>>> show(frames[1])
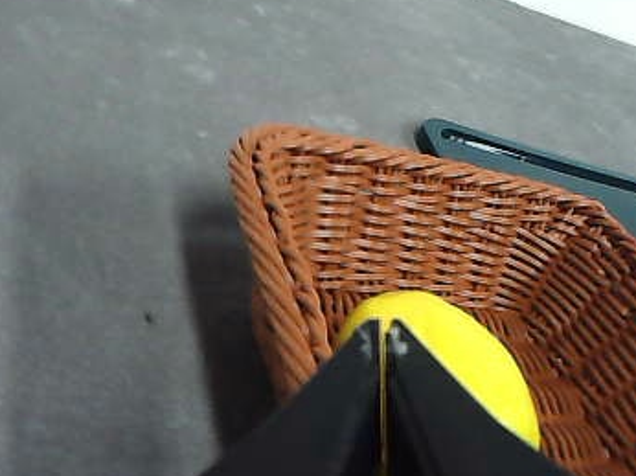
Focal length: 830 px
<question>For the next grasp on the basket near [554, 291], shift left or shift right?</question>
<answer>right</answer>
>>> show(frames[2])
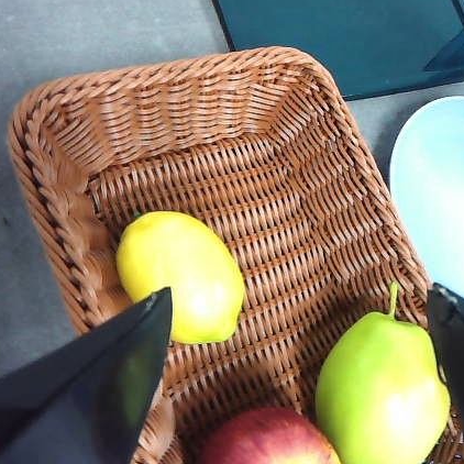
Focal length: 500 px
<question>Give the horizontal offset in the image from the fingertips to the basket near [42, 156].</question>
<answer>12.8 cm left</answer>
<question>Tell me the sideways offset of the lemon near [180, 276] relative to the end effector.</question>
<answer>6.1 cm left</answer>
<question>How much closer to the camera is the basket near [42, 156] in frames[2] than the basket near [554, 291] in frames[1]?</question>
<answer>13.6 cm</answer>
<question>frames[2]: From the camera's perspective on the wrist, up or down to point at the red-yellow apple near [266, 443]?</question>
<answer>down</answer>
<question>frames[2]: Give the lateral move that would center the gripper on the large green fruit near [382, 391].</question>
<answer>4.3 cm right</answer>
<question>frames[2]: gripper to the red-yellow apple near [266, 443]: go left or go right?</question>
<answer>left</answer>
